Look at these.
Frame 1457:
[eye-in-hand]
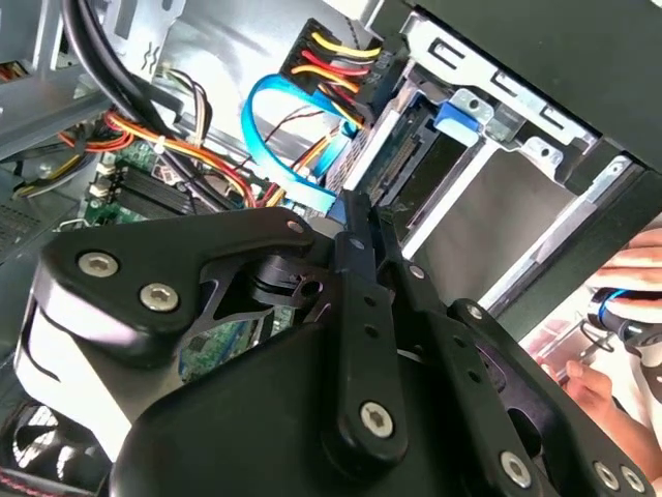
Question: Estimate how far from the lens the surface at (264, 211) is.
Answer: Its depth is about 0.112 meters.

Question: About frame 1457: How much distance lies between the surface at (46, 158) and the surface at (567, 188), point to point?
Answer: Best guess: 0.357 meters.

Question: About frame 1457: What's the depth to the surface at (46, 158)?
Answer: 0.319 meters.

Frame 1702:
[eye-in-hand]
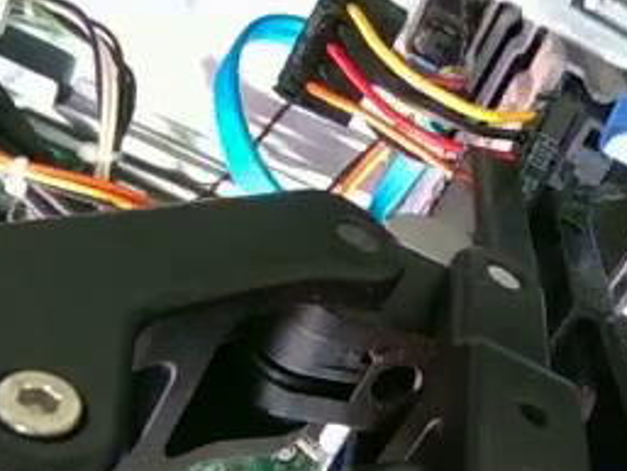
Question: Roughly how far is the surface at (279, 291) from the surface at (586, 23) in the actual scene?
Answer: Best guess: 0.074 meters.

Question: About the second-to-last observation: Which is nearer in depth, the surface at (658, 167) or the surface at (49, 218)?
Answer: Should be the surface at (658, 167).

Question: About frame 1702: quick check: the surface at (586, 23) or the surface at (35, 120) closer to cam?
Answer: The surface at (586, 23) is in front.

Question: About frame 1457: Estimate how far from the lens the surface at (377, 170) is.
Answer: About 0.178 meters from the camera.

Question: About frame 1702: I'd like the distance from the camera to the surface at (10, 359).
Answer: Its depth is about 0.076 meters.

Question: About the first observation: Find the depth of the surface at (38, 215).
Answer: Close to 0.314 meters.

